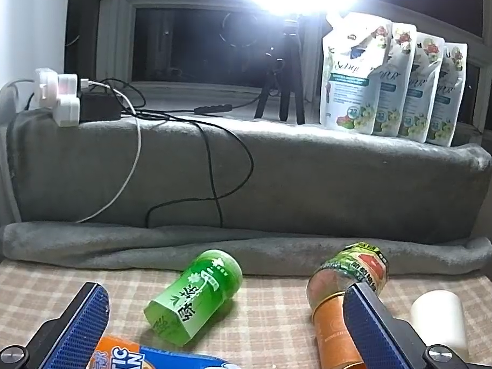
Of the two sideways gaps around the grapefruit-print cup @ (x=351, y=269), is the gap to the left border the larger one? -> yes
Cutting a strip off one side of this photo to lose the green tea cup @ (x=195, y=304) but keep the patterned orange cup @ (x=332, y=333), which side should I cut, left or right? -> left
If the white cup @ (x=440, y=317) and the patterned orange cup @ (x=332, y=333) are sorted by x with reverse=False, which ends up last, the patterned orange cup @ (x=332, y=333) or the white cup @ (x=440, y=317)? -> the white cup
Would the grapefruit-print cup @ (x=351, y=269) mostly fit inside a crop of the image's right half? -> yes
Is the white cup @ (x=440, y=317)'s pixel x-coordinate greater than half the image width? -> yes
